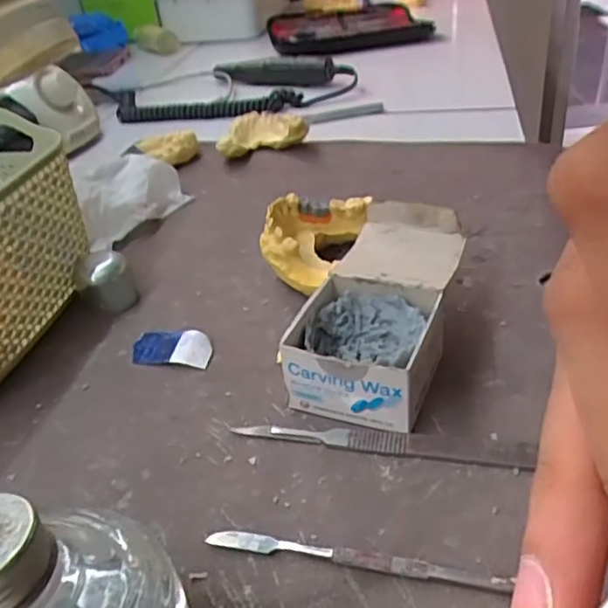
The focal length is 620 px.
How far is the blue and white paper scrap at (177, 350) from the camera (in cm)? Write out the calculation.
Opposite edges: (133, 344), (212, 351)
True size ≈ 3.9 cm
Apparent size = √((212 − 133)² + (351 − 344)²) = 79 px
Distance = focal length × true size / apparent size = 620 × 3.9 / 79 = 30.6 cm
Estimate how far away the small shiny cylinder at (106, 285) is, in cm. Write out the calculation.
Opposite edges: (74, 282), (135, 282)
True size ≈ 3.4 cm
Apparent size = 135 − 74 = 61 px
Distance = focal length × true size / apparent size = 620 × 3.4 / 61 = 34.6 cm
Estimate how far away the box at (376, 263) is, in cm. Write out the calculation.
Opposite edges: (395, 201), (343, 421)
True size ≈ 10.4 cm
Apparent size = √((395 − 343)² + (421 − 201)²) = 226 px
Distance = focal length × true size / apparent size = 620 × 10.4 / 226 = 28.5 cm
